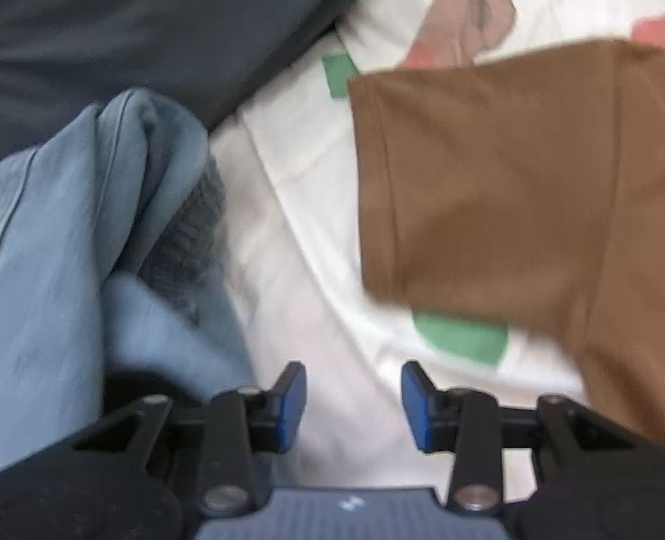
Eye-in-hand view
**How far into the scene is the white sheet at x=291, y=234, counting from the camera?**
0.244 meters

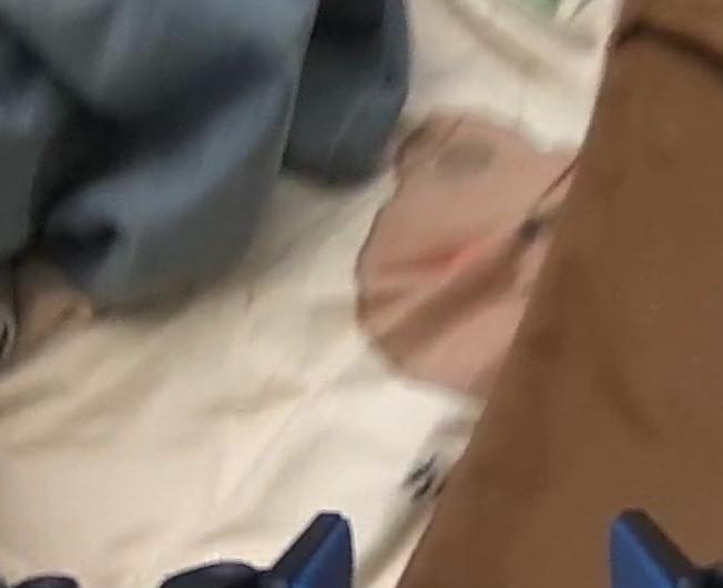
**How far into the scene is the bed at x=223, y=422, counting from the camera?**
0.331 meters

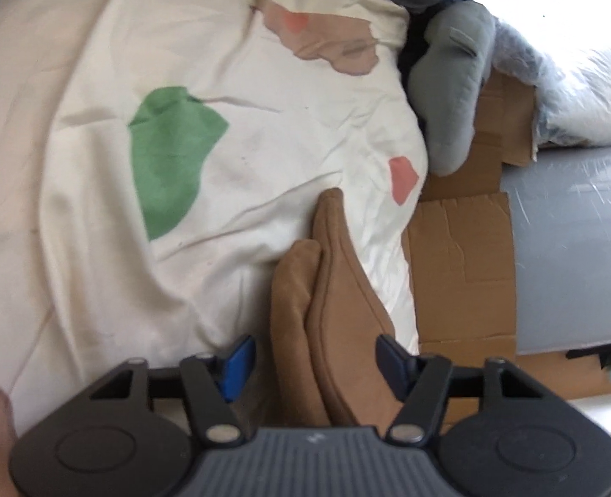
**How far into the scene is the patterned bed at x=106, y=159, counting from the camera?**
0.092 meters

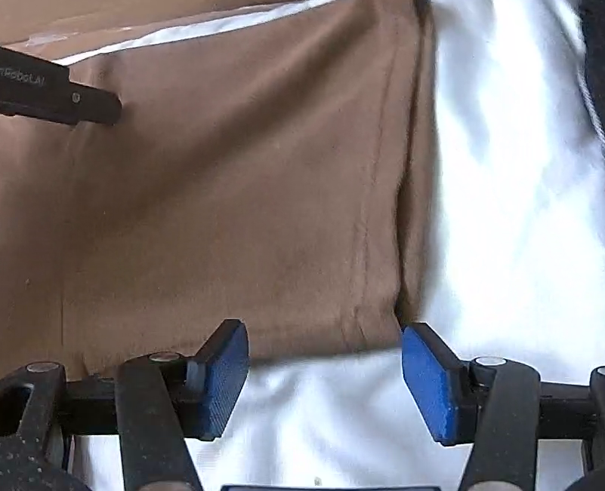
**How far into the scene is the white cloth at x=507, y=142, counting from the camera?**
0.211 meters

